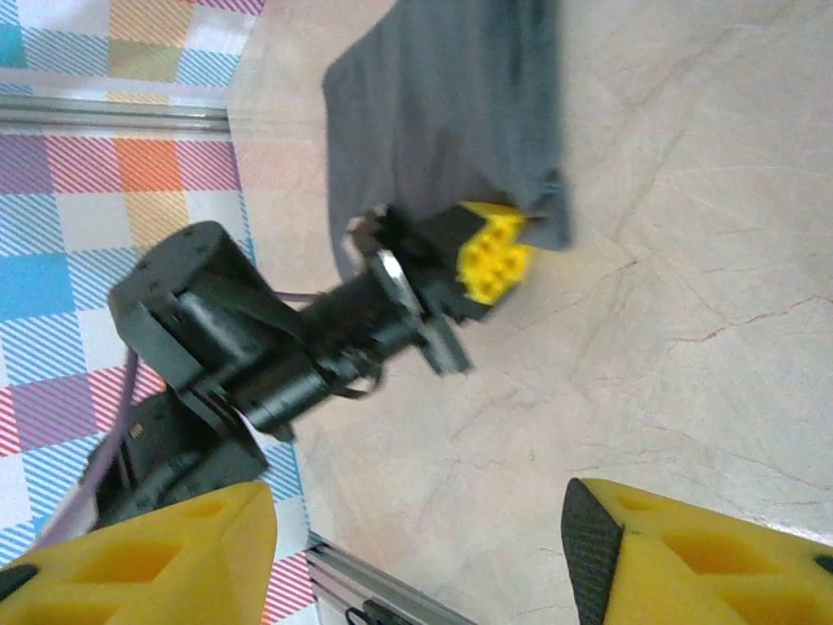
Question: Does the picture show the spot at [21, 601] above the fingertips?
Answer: No.

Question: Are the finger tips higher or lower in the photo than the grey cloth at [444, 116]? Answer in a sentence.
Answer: In the photo, the finger tips appear lower than the grey cloth at [444, 116].

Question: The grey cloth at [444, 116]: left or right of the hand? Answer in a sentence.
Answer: In this image, the grey cloth at [444, 116] sits on the gripper's right.

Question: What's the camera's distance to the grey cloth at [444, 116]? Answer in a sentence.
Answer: The grey cloth at [444, 116] appears at a camera distance of 38.2 cm.

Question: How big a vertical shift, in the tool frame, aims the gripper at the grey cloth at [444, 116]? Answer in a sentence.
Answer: On the wrist cam picture, the grey cloth at [444, 116] is away from where the fingers aim, vertically, by 3.7 cm up.

